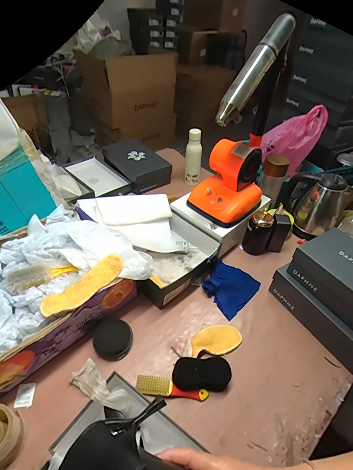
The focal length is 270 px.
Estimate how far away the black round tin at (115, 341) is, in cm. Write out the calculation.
Edges: (112, 316), (112, 361)
Actual span across the line of sight: about 11.0 cm
Span in the image = 361 - 316 = 45 px
Distance from the camera = focal length * actual span / span in the image = 270 * 11.0 / 45 = 66.0 cm
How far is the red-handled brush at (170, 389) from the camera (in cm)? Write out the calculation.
Edges: (135, 384), (208, 393)
Actual span across the line of sight: about 16.2 cm
Span in the image = sqrt((208 - 135)^2 + (393 - 384)^2) = 74 px
Distance from the camera = focal length * actual span / span in the image = 270 * 16.2 / 74 = 59.1 cm
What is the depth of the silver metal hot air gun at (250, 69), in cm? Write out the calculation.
Edges: (292, 15), (217, 125)
Actual span across the line of sight: about 31.0 cm
Span in the image = sqrt((292 - 217)^2 + (125 - 15)^2) = 133 px
Distance from the camera = focal length * actual span / span in the image = 270 * 31.0 / 133 = 62.9 cm
